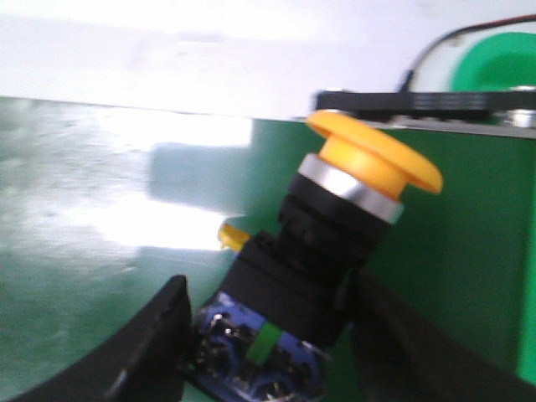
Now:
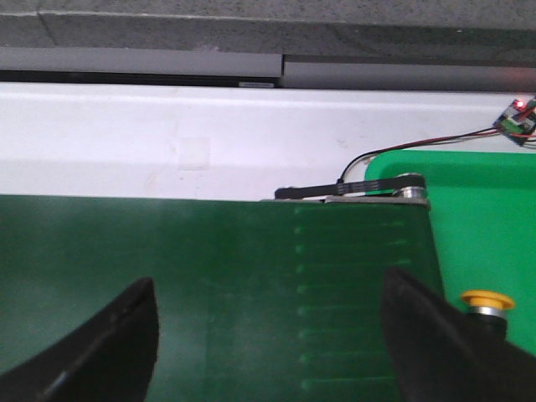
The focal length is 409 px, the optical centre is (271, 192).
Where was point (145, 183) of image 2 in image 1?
[131, 59]
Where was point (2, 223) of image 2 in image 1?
out of view
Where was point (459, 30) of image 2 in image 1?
out of view
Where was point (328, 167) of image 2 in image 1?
[396, 48]
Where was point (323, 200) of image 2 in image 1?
[393, 121]
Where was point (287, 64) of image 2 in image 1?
out of view
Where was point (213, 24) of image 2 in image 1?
out of view
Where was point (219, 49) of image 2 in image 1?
out of view
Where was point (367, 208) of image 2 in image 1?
[460, 142]
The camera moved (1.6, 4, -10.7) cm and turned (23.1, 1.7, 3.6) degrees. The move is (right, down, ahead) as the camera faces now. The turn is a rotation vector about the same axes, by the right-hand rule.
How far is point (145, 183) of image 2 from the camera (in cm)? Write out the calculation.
Same point in image 1: (131, 59)
Lens distortion: small
With the camera's turn undone = (131, 59) rotated by (-23.1, -1.7, -3.6) degrees = (121, 237)
Parallax in y = 237 - 183 = 54 px
Pixels from centre = 237 - 192 = 45 px
Depth = (focal length × move down - pixels from centre × move ahead) / parallax = (409 × 4 - 45 × (-10.7)) / 54 = (1636 - (-481.5)) / 54 = 2117.5 / 54 = 39.2 cm
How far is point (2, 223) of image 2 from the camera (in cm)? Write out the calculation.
Same point in image 1: out of view, so can't triangulate
Depth ≈ 30.0 cm
